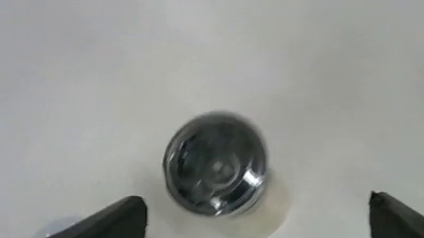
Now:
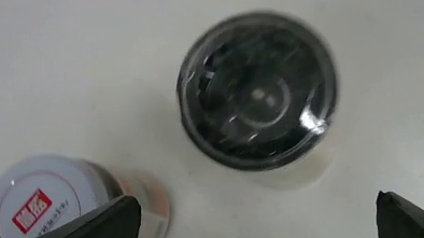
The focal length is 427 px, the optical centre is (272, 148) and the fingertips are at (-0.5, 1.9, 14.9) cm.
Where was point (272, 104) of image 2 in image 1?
[227, 171]
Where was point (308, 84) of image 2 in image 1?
[248, 156]
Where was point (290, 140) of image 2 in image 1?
[237, 193]
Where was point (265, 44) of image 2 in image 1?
[218, 134]
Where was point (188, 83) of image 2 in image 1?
[171, 160]
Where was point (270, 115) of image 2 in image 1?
[226, 178]
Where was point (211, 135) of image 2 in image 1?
[187, 194]
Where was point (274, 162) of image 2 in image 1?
[228, 208]
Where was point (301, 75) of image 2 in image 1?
[244, 151]
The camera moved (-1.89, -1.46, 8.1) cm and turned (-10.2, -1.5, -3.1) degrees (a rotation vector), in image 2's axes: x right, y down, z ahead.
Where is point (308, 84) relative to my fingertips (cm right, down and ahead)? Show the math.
Match in image 1: (248, 156)
Lens distortion: small
Corrected for the turn = (248, 156) rotated by (10.2, 1.5, 3.1) degrees = (261, 78)
Shift in x = 261 - 308 = -47 px
Pixels from centre = 261 - 272 = -11 px
Depth = (focal length × move right - pixels from centre × move ahead) / shift = (427 × (-1.89) - (-11) × 8.1) / (-47) = (-807.03 - (-89.1)) / (-47) = -717.93 / (-47) = 15.3 cm
Right of the camera = (x - centre x) × depth / focal length = (308 - 272) × 15.3 / 427 = 1.3 cm
Down from the camera = (y - centre y) × depth / focal length = (84 - 148) × 15.3 / 427 = -2.3 cm
Offset = (right, down, depth) - fingertips = (1.3, -2.3, 15.3) - (-0.5, 1.9, 14.9) = (1.8, -4.2, 0.4) cm
Between the fingers? no
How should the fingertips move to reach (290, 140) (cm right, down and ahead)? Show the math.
Match in image 1: (237, 193)
Lens distortion: small
Corrected for the turn = (237, 193) rotated by (10.2, 1.5, 3.1) degrees = (248, 115)
Shift in x = 248 - 290 = -42 px
Pixels from centre = 248 - 272 = -24 px
Depth = (focal length × move right - pixels from centre × move ahead) / shift = (427 × (-1.89) - (-24) × 8.1) / (-42) = (-807.03 - (-194.4)) / (-42) = -612.63 / (-42) = 14.6 cm
Right of the camera = (x - centre x) × depth / focal length = (290 - 272) × 14.6 / 427 = 0.6 cm
Down from the camera = (y - centre y) × depth / focal length = (140 - 148) × 14.6 / 427 = -0.3 cm
Offset = (right, down, depth) - fingertips = (0.6, -0.3, 14.6) - (-0.5, 1.9, 14.9) = (1.1, -2.2, -0.3) cm
Between the fingers? maybe
